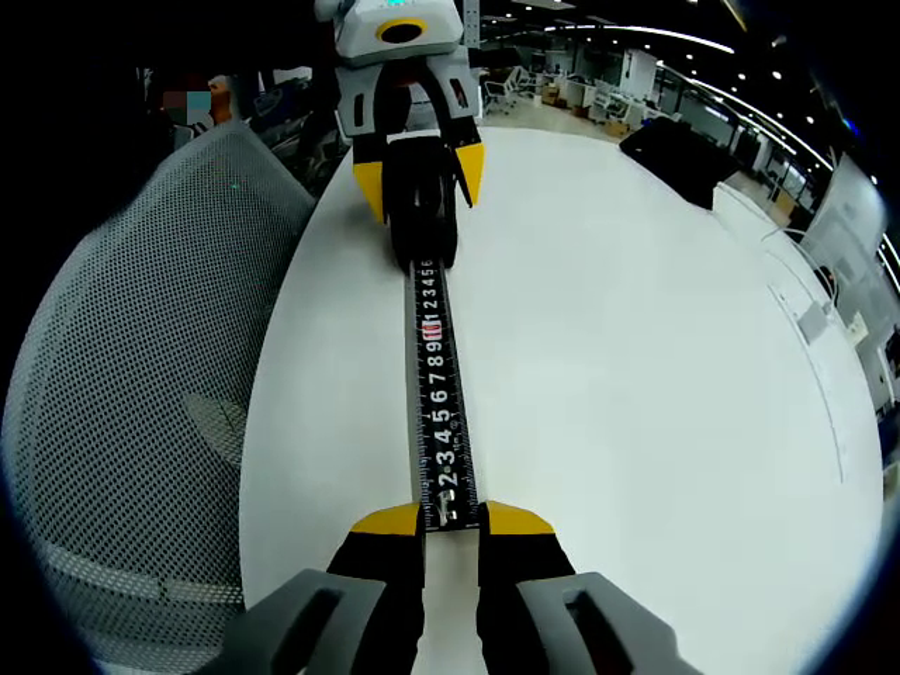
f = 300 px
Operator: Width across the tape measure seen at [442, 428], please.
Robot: The tape measure seen at [442, 428] has a width of 2.3 centimeters.
